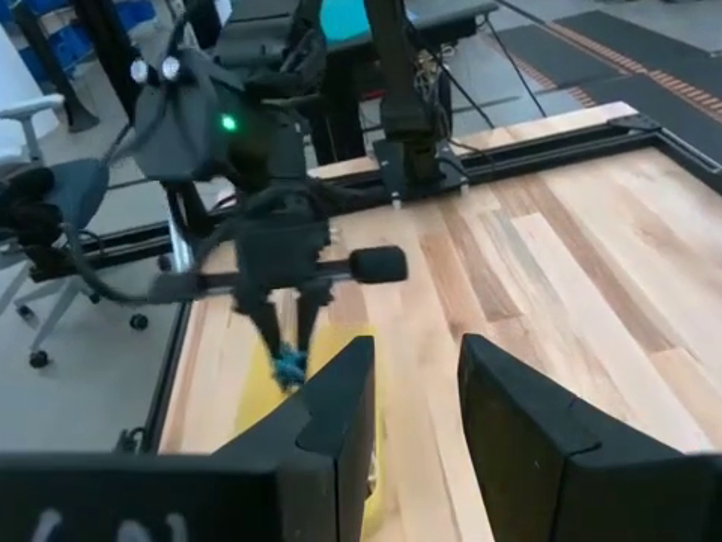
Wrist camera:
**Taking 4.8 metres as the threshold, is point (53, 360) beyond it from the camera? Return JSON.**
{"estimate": false}

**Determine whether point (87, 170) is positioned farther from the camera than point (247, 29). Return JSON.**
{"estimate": true}

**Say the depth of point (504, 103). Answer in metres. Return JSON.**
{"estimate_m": 3.01}

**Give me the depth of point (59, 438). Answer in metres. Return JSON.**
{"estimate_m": 1.73}

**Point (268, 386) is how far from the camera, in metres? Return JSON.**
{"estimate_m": 0.49}

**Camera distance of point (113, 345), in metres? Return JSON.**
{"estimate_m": 2.05}

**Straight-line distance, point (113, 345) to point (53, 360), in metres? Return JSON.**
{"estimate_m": 0.26}

